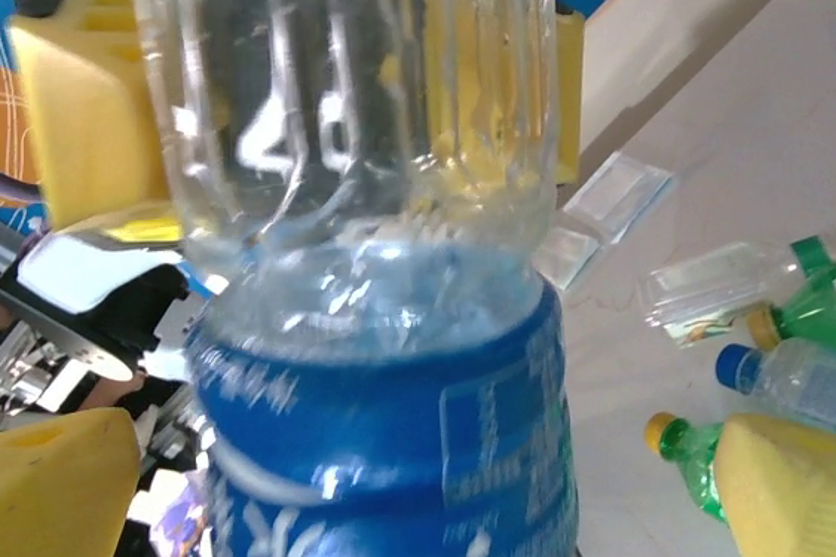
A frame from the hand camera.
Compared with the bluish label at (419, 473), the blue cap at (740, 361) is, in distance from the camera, farther.
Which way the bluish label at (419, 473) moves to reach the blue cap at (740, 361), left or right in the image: right.
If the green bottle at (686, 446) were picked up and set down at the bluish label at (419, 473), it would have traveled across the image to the left.
